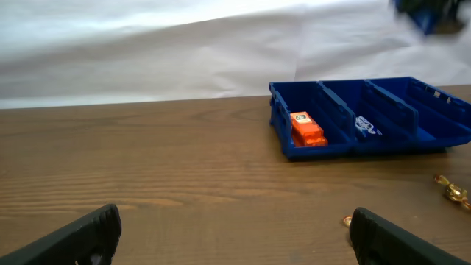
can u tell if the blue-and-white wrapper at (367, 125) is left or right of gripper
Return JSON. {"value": "right"}
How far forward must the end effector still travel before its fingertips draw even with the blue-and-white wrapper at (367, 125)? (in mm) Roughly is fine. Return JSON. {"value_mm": 335}
